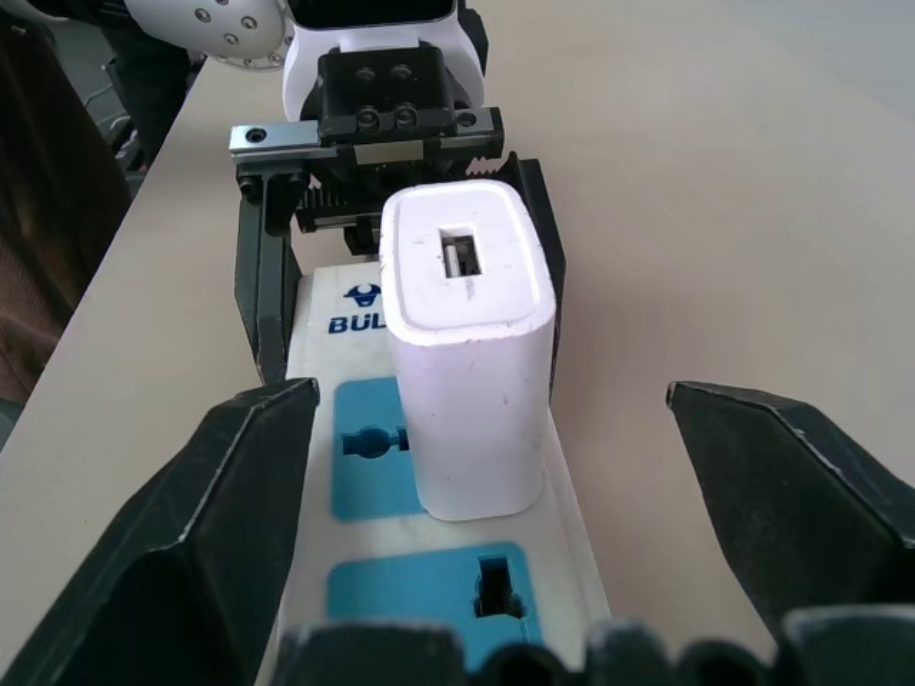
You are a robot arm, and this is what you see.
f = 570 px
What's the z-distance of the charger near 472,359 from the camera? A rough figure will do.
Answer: Close to 9 cm.
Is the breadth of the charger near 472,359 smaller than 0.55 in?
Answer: No
